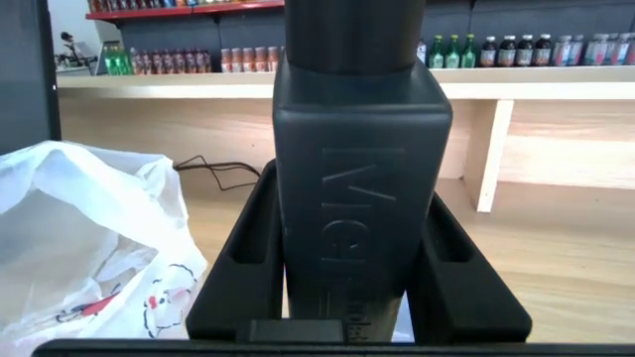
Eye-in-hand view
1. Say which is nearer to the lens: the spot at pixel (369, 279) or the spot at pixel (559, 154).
the spot at pixel (369, 279)
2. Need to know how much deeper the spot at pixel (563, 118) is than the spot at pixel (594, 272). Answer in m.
0.127 meters
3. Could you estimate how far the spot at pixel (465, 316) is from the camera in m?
0.063 meters
